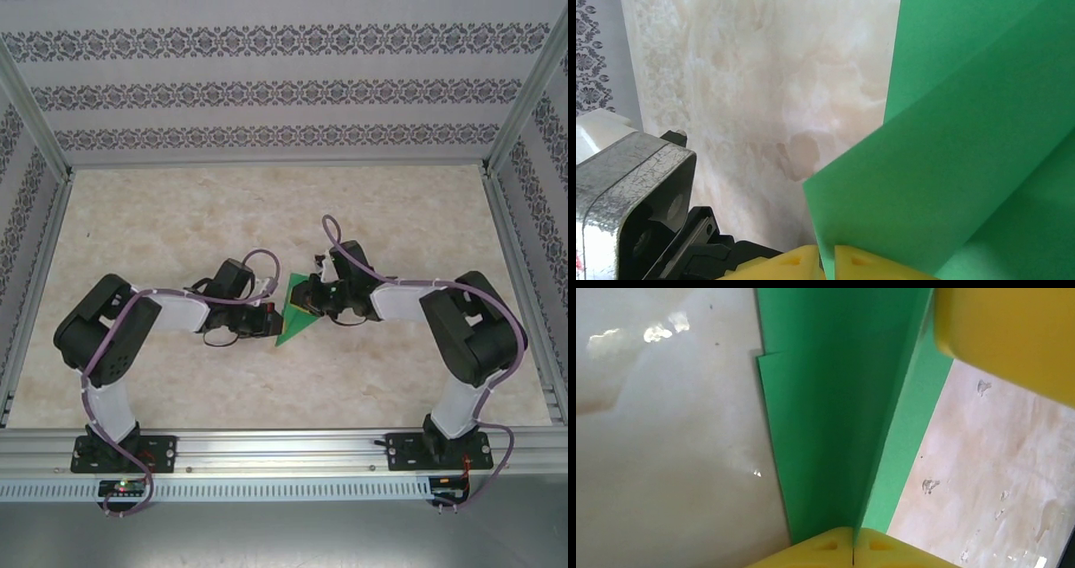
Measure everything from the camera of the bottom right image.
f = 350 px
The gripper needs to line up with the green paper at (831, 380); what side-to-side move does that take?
left by 6 millimetres
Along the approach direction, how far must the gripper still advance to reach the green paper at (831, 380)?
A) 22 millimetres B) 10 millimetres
B)
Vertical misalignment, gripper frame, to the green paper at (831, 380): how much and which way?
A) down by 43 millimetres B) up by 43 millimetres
B)
